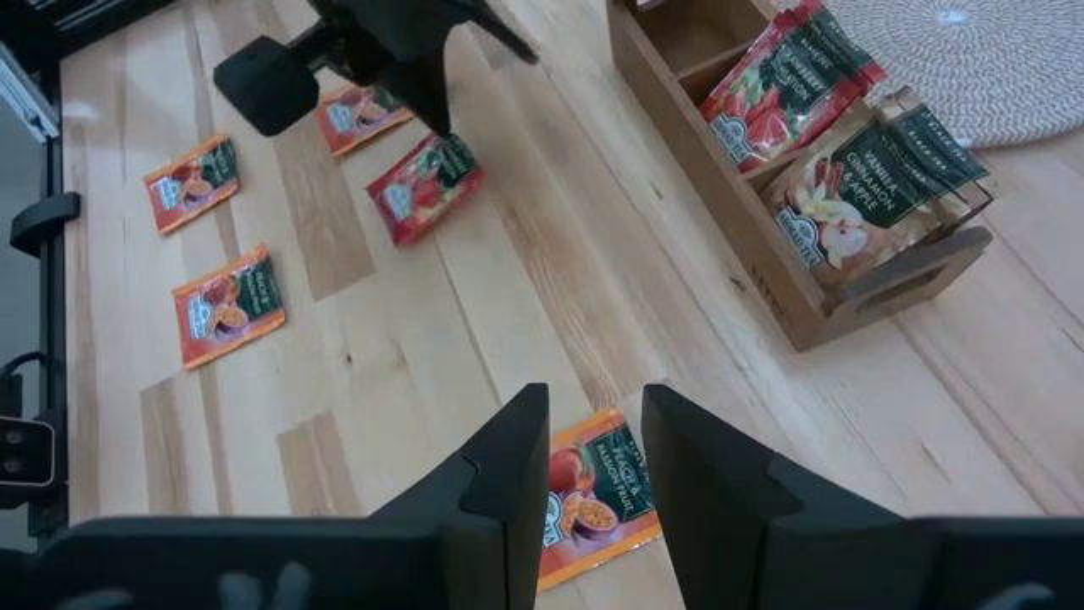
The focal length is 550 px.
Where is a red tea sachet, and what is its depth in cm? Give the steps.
Pixel: (424, 187)
Endpoints: (384, 220), (467, 149)
Size in pixels = √((467 - 384)² + (220 - 149)²) = 109 px
True size ≈ 7.2 cm
Distance from the camera = focal length · true size / size in pixels = 550 · 7.2 / 109 = 36.3 cm
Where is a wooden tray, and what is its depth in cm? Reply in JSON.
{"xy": [680, 39], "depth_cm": 37.0}
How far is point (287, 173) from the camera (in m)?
0.409
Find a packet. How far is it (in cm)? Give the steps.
Pixel: (227, 305)
Endpoints: (180, 332), (275, 283)
Size in pixels = √((275 - 180)² + (332 - 283)²) = 107 px
True size ≈ 7.3 cm
Distance from the camera = focal length · true size / size in pixels = 550 · 7.3 / 107 = 37.5 cm
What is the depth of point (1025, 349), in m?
0.260
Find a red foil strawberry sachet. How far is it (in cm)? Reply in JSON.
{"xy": [803, 73], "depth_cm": 27.4}
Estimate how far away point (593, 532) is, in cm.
26.5
